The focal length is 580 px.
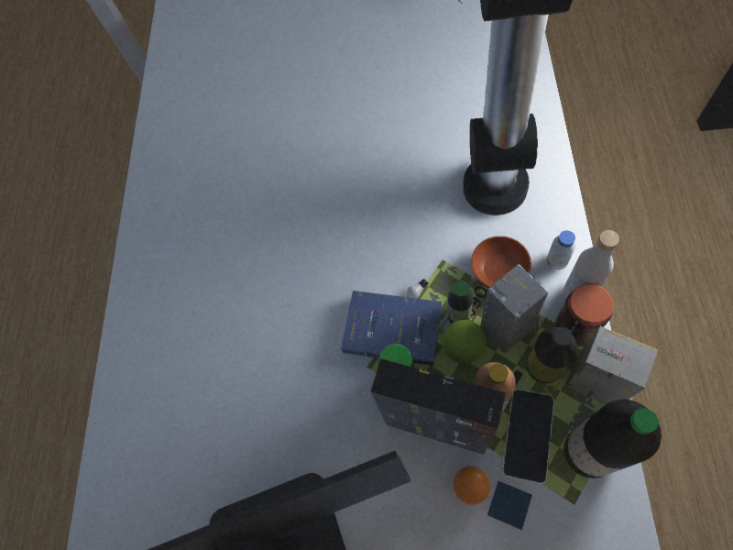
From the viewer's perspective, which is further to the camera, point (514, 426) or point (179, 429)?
point (179, 429)

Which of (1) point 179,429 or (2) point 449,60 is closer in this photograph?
(1) point 179,429

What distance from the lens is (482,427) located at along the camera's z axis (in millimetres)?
818

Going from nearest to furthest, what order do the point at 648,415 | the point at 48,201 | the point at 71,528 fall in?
1. the point at 648,415
2. the point at 71,528
3. the point at 48,201

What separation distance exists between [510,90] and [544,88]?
0.475m

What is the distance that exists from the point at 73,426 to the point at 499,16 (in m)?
1.998

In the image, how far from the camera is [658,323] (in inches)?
78.64

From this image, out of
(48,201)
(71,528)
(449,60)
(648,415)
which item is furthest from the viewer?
(48,201)

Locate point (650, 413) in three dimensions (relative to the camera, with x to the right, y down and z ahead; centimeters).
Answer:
(36.6, 17.9, 74.5)

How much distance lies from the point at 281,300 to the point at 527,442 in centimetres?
55.7

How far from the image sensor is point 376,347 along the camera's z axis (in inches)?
44.04

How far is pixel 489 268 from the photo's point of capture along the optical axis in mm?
1185

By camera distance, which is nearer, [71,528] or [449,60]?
[71,528]

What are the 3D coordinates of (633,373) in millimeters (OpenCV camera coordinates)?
(420, 155, 910)

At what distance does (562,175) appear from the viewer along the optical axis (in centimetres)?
126.0

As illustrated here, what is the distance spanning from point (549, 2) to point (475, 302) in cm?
56.9

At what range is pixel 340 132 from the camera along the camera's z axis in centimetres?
137.7

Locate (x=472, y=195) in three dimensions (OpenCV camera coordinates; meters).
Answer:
(0.224, -0.168, 1.225)

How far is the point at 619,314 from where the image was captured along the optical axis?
2.025 meters

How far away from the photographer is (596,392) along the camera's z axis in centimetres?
102.4

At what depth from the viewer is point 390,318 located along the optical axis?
44.87 inches

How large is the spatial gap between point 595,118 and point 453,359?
1.702 meters

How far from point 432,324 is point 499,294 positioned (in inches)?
8.06
